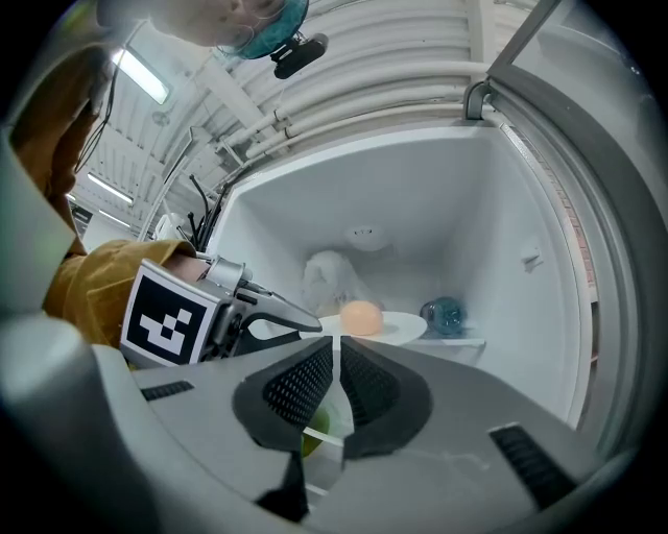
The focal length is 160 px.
What distance is point (303, 214) from the camera at?
approximately 299 mm
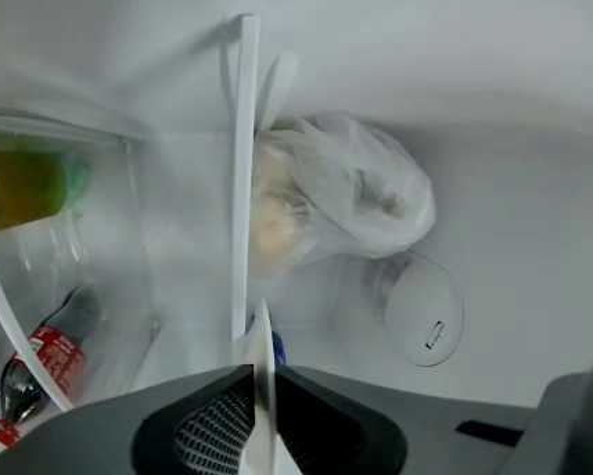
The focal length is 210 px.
What distance is the crinkled translucent plastic bag at (349, 194) from the camera at?
approximately 204 mm
